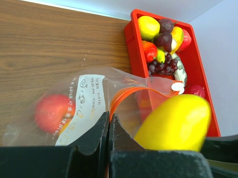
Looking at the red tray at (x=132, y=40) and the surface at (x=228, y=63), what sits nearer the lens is the red tray at (x=132, y=40).
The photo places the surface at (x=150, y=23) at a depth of 0.448 m.
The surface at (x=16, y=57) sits 0.333 m from the camera.
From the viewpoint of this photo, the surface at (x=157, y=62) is 0.477 m away.
